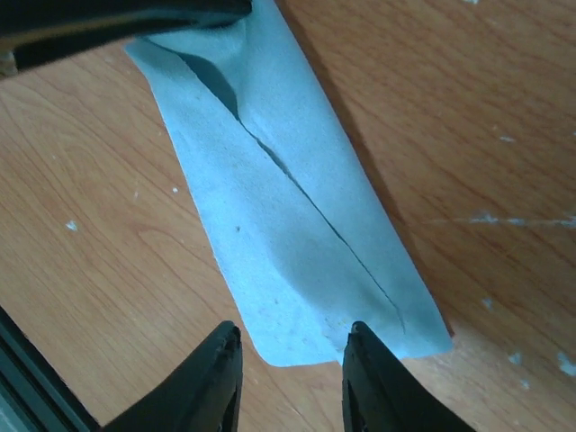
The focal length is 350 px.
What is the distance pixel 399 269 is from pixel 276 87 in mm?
67

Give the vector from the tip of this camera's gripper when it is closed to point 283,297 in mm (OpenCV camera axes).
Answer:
(-3, -3, 31)

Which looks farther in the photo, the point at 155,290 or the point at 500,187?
the point at 155,290

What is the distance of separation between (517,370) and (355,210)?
64 mm

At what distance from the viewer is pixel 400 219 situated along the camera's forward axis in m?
0.103

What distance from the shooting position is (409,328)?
10.8 cm

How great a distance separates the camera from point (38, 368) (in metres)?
0.210

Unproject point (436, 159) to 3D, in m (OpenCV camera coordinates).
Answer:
(0.041, -0.015, 0.096)

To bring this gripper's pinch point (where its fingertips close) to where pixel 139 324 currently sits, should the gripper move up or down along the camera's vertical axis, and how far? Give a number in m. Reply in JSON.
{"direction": "down", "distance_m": 0.019}

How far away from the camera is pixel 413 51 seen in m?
0.093

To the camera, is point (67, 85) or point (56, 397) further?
point (56, 397)

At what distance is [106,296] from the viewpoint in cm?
17.0

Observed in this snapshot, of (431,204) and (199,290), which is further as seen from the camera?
(199,290)

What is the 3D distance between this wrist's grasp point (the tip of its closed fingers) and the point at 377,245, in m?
0.037

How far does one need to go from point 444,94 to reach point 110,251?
150mm

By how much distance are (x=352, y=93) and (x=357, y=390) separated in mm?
79

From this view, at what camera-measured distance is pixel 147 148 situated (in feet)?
0.457

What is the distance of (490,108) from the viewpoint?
0.088 m

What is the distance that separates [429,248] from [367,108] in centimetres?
4.4

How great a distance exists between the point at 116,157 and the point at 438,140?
12.5 cm

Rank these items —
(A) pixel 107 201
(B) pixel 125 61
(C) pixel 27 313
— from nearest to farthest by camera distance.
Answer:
(B) pixel 125 61 → (A) pixel 107 201 → (C) pixel 27 313

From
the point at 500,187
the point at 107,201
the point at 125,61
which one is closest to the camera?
the point at 500,187

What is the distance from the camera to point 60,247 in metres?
0.178

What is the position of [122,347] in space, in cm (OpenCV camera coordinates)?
(-8.2, 6.6, 17.3)

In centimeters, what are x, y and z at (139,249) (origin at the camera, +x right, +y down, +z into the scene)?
(-6.5, 1.6, 15.4)

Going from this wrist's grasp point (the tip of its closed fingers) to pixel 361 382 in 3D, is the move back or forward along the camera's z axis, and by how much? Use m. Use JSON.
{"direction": "back", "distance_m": 0.018}

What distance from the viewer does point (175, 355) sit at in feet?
0.519
